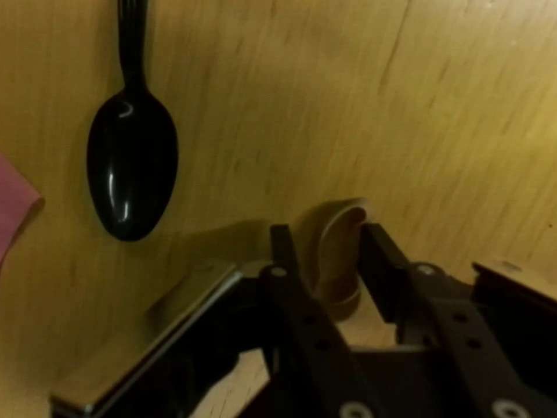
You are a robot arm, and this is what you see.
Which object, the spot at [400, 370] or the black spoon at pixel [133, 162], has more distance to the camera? The black spoon at pixel [133, 162]
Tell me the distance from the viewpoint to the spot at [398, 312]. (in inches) 5.3 in
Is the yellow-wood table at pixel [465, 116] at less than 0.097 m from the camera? No
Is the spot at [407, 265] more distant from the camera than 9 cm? Yes
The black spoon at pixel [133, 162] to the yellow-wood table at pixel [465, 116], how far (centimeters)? 12.8 cm
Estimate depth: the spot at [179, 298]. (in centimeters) 11.3 cm
